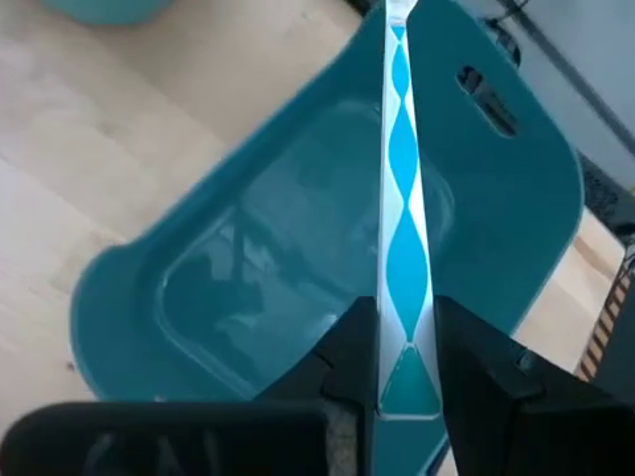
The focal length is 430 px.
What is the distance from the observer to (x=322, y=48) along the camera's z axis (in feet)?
1.126

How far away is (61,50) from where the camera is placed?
0.286m

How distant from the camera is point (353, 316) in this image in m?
0.091

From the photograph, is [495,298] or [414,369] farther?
[495,298]

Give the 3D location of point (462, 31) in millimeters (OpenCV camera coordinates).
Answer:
(86, -123, 246)

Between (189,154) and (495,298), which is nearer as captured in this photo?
(495,298)

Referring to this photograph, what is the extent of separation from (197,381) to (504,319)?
20.0 centimetres

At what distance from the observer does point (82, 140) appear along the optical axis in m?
0.287

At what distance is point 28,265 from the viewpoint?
0.274 m

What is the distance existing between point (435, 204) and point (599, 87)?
1.594m

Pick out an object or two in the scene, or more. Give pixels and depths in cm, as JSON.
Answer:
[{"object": "blue-and-white utensil", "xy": [398, 158], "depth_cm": 13.0}, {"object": "blue bin", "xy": [279, 277], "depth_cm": 31.6}]

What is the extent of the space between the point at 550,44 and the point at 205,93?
1545 mm

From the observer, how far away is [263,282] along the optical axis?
312mm

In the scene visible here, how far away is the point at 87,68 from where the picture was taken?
290 millimetres

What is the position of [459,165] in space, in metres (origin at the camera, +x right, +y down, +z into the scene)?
(0.112, -0.057, 0.326)

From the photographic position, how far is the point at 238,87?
1.051 ft

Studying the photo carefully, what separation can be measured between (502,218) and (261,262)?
180 millimetres

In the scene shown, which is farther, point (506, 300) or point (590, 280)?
point (590, 280)
